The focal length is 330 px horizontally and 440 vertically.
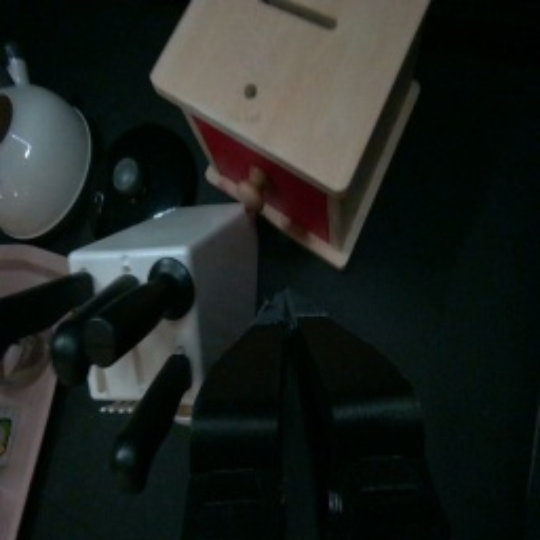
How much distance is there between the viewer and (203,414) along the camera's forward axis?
7.3 cm

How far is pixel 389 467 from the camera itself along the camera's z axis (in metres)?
0.071

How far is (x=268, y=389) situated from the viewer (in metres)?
0.079

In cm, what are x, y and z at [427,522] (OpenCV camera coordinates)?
(3.0, 3.7, 6.4)

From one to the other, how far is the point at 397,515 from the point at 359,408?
0.017 meters

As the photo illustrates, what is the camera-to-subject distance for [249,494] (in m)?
0.069

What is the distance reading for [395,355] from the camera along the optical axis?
25.0 cm

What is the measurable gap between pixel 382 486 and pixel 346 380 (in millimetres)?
19

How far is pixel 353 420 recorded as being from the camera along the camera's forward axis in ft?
0.234

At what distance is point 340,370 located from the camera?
8.4cm

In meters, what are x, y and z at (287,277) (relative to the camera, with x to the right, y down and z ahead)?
(0.014, 0.006, 0.280)

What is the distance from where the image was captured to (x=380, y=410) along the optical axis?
0.072 metres

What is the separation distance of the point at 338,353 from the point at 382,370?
13 millimetres

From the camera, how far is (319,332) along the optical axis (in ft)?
0.342

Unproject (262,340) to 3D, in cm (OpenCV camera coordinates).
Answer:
(-0.3, 1.6, 10.1)

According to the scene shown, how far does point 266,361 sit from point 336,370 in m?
0.019

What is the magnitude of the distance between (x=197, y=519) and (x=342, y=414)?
0.034 meters
